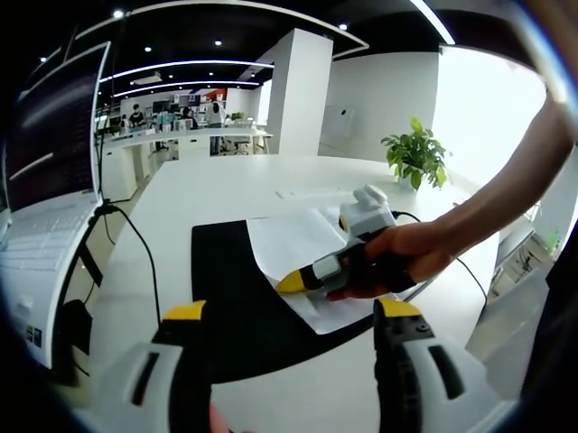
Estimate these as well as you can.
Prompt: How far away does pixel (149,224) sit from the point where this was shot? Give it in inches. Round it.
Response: Roughly 14 in.

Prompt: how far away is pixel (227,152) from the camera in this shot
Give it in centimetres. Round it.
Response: Depth: 415 cm.

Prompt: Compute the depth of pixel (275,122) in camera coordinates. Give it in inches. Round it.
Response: Its depth is about 110 in.

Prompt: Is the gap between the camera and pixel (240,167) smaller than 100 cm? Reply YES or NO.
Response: YES.

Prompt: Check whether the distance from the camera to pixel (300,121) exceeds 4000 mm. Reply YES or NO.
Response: NO.

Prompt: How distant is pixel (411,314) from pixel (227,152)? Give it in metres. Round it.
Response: roughly 4.65 m

